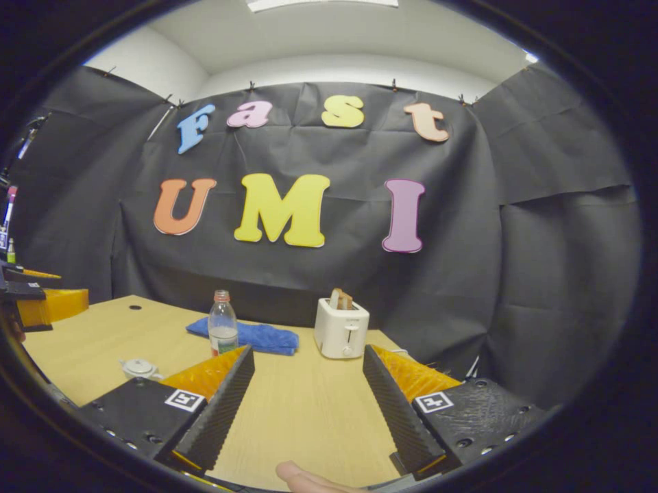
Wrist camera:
The camera sees the bottle at (223, 331) at a depth of 373 millimeters.
Between the spot at (134, 223) and the spot at (170, 324), the one that lies farther from the camera is the spot at (134, 223).
The spot at (162, 296) has a depth from the camera of 830 millimeters.
From the spot at (190, 179) to the bottle at (223, 331) it is 899 millimeters.
